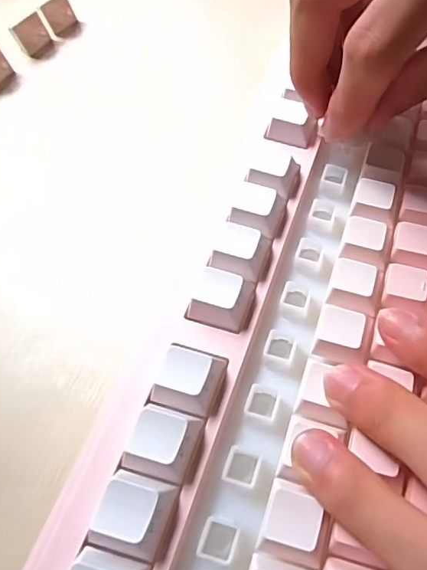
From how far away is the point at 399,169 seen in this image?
0.610 ft

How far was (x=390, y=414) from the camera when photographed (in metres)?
0.14

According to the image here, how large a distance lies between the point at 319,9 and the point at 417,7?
3.5cm

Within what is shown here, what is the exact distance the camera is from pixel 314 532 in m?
0.14

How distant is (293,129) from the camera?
0.20 meters

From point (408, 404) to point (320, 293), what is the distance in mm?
59

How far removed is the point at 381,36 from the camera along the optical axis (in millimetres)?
138

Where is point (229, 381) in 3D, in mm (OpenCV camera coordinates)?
(9, 29, 165)

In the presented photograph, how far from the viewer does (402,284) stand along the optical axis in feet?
0.55

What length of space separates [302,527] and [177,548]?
35 millimetres

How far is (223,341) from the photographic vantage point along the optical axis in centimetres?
17.2

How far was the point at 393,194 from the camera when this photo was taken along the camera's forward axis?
181 millimetres

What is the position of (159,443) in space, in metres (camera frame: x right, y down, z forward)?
(-0.011, 0.042, 0.150)

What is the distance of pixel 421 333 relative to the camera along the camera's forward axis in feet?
0.48

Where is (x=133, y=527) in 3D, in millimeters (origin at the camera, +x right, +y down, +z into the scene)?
(-16, 60, 143)

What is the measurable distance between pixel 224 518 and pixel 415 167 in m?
0.14
